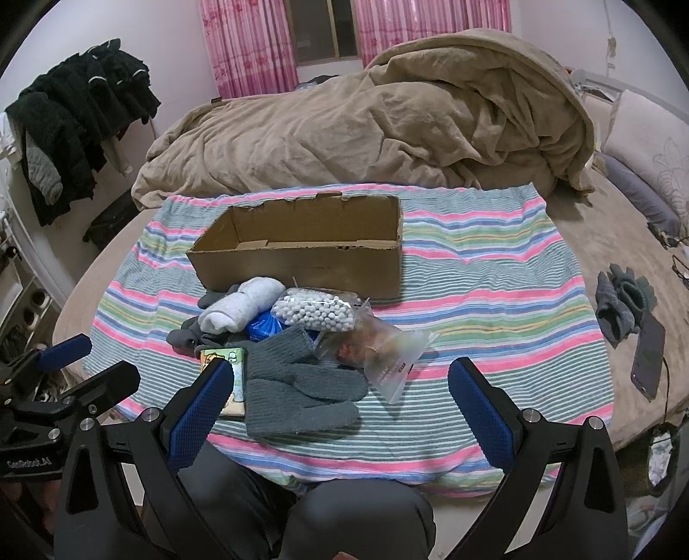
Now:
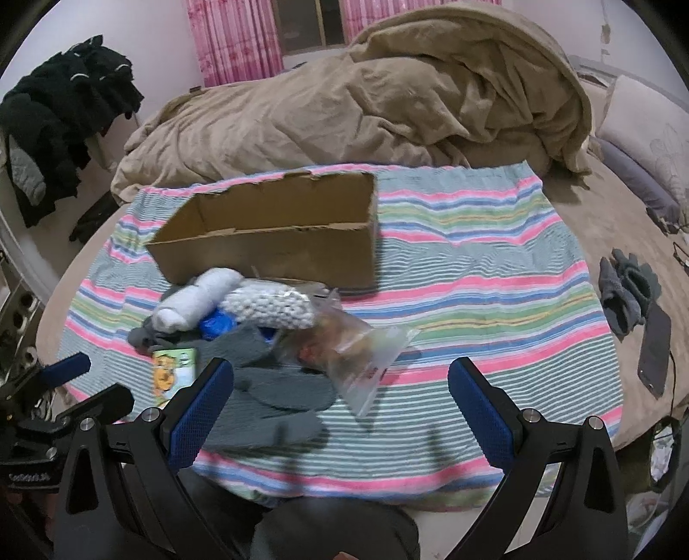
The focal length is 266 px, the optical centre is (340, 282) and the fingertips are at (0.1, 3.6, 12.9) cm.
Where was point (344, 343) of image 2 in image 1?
[378, 343]
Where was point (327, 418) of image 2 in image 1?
[361, 407]
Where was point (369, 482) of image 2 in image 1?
[395, 464]
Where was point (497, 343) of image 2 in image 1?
[502, 347]
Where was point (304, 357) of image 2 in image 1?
[343, 355]
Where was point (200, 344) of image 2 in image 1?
[247, 344]
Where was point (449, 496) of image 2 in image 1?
[463, 476]
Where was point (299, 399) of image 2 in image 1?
[337, 391]
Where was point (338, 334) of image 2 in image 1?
[372, 336]
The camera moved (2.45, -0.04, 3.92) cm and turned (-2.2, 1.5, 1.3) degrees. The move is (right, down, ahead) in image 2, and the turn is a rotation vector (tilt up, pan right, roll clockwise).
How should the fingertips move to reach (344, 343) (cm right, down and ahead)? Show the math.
Match in image 1: (378, 343)
Lens distortion: small
Corrected for the turn = (378, 343) rotated by (2.2, -1.5, -1.3) degrees = (372, 331)
Parallax in x = 372 - 344 = 28 px
Pixels from centre = 372 - 340 = 32 px
Depth = (focal length * move right - pixels from centre * move ahead) / parallax = (266 * 2.45 - 32 * 3.92) / 28 = (651.7 - 125.44) / 28 = 526.26 / 28 = 18.8 cm
Right of the camera = (x - centre x) * depth / focal length = (344 - 340) * 18.8 / 266 = 0.3 cm
Down from the camera = (y - centre y) * depth / focal length = (343 - 282) * 18.8 / 266 = 4.3 cm
From the fingertips = (right, down, depth) - fingertips = (0.3, 4.3, 18.8) - (0.1, 3.6, 12.9) = (0.2, 0.7, 5.9) cm
If I closed now, would that point be between the fingertips? no
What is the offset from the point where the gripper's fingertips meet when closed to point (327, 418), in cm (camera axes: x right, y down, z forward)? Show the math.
Match in image 1: (361, 407)
Lens distortion: too large to triangulate
Depth ~ 18.4 cm
Right of the camera ~ -0.9 cm
Down from the camera ~ 10.3 cm
From the fingertips = (right, down, depth) - fingertips = (-0.9, 10.3, 18.4) - (0.1, 3.6, 12.9) = (-1.0, 6.7, 5.5) cm
If I closed now, would that point be between the fingertips? no
